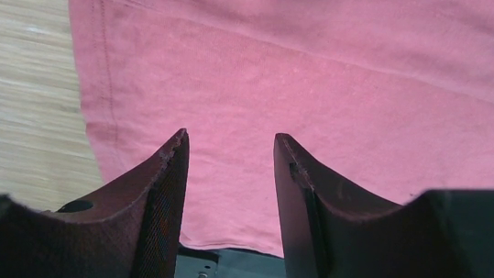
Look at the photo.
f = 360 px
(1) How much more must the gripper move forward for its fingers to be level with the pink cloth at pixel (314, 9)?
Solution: around 7.5 cm
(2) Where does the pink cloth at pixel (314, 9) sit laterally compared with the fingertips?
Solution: right: 4.3 cm
